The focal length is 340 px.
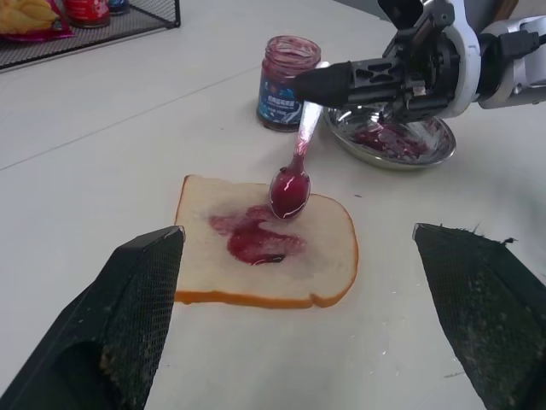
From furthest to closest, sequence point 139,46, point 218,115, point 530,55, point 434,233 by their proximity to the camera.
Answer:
point 139,46 → point 218,115 → point 530,55 → point 434,233

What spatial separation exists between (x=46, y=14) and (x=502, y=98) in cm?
47.5

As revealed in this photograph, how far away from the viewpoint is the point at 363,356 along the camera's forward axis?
0.196 m

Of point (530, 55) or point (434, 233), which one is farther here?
point (530, 55)

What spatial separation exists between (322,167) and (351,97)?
9.7cm

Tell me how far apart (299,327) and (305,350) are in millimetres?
14

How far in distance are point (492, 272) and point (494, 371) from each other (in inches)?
0.81

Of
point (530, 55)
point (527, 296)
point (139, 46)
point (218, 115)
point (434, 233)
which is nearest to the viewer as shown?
point (527, 296)

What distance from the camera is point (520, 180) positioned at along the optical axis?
0.345 metres

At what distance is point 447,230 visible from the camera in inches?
3.44

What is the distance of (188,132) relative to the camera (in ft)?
1.071

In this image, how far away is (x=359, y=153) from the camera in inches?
12.49

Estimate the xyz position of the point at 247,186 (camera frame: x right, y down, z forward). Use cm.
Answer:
(-2.0, -1.8, 27.4)

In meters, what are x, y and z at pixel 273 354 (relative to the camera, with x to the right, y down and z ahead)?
(0.001, 0.082, 0.191)

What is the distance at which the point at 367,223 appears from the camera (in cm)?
27.2

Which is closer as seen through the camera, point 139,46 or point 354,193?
point 354,193

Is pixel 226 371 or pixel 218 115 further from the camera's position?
pixel 218 115

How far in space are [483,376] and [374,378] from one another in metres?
0.131

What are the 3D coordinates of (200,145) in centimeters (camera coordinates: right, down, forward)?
(-6.7, -5.9, 31.5)

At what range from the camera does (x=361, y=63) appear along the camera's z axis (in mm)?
218

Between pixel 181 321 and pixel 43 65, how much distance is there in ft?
1.184

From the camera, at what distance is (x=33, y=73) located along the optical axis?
365 millimetres

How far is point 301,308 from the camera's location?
0.212m
